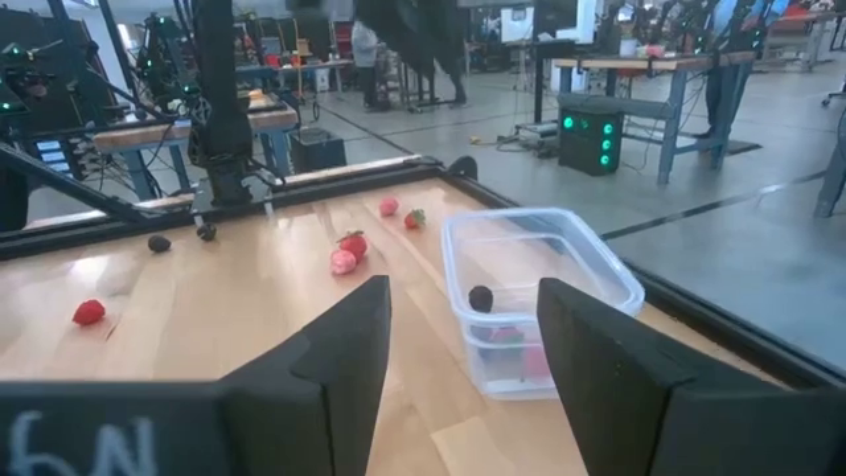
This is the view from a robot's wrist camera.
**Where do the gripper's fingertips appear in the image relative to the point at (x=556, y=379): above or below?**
above

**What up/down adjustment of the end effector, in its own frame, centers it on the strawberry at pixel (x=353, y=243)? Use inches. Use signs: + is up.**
-5.2

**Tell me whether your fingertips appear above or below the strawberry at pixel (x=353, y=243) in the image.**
below

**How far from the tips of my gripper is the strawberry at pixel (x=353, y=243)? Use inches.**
16.3

